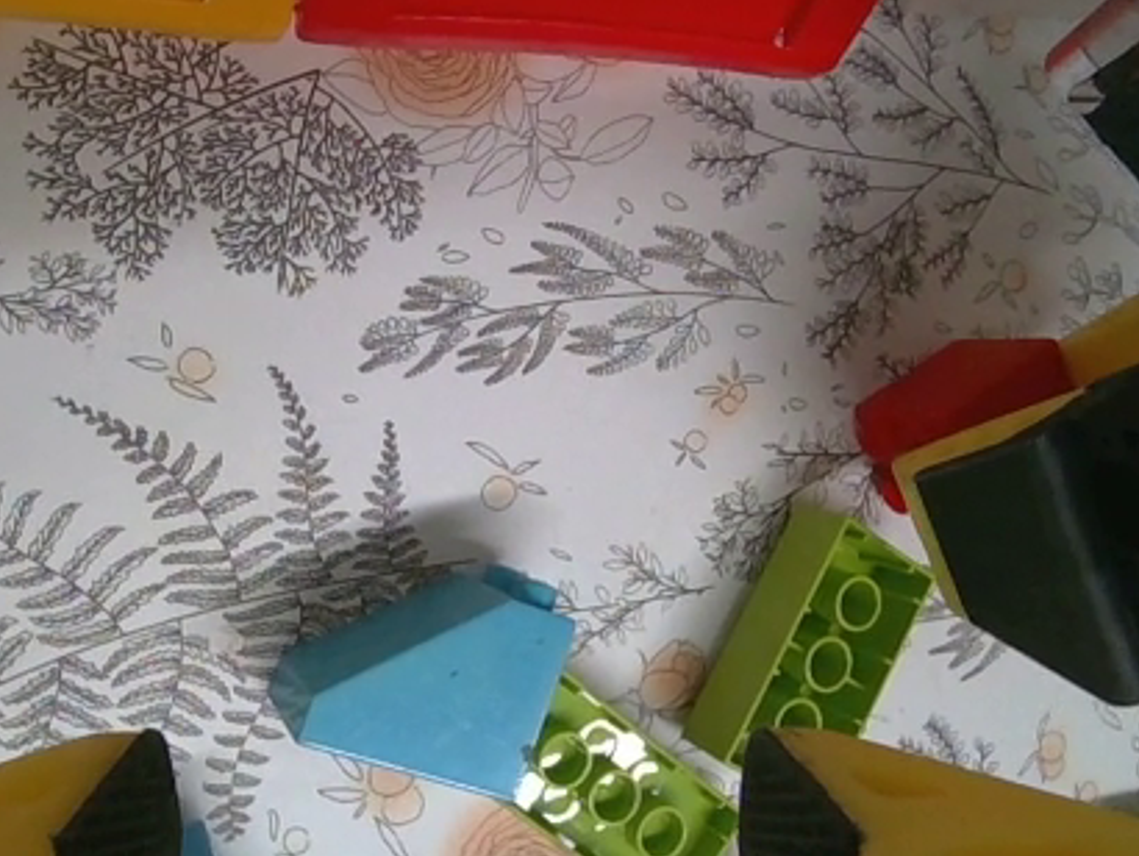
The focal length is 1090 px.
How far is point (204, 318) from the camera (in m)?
0.225
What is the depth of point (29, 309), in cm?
21.4
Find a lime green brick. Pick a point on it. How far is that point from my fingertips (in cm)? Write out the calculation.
Where the fingertips would meet: pixel (458, 781), depth ~ 9.4 cm
Lime green brick: pixel (812, 646), depth ~ 25.0 cm
Ahead = object depth - fingertip depth = 25.0 - 9.4 = 15.6 cm
Right of the fingertips ~ 8.5 cm
Down from the fingertips ~ 2.6 cm
Distance = sqrt(ahead**2 + right**2 + down**2) = sqrt(15.6**2 + 8.5**2 + 2.6**2) = 18.0 cm
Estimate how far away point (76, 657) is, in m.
0.218
